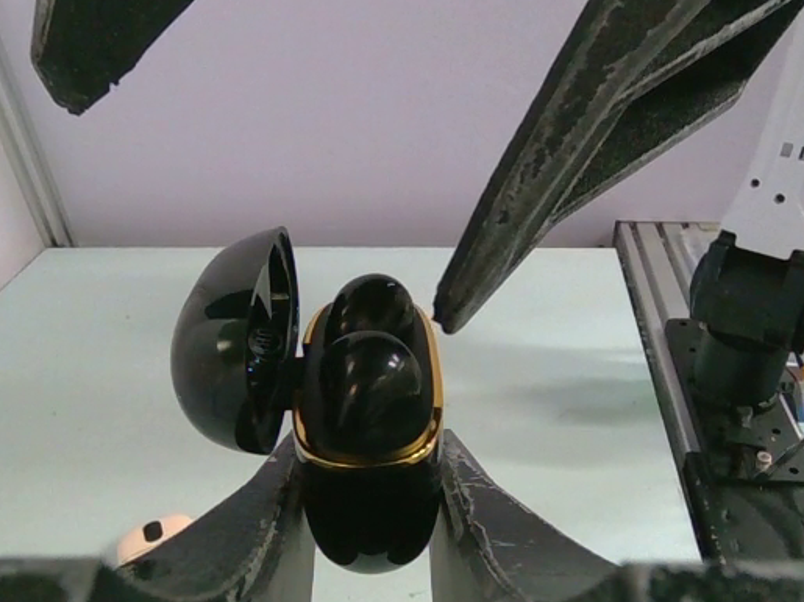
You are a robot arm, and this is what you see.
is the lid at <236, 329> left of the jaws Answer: yes
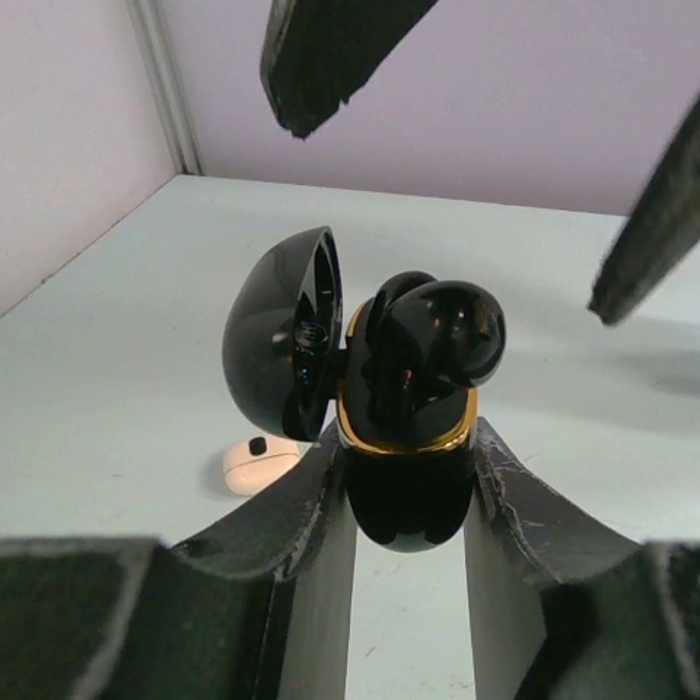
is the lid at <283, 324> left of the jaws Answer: yes
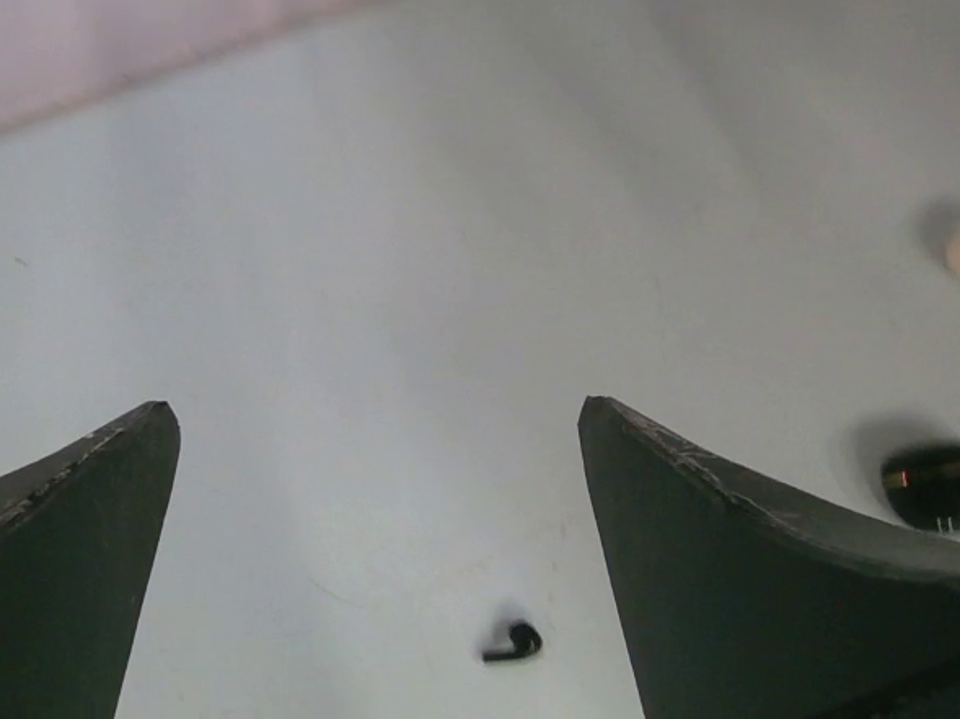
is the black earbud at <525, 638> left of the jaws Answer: no
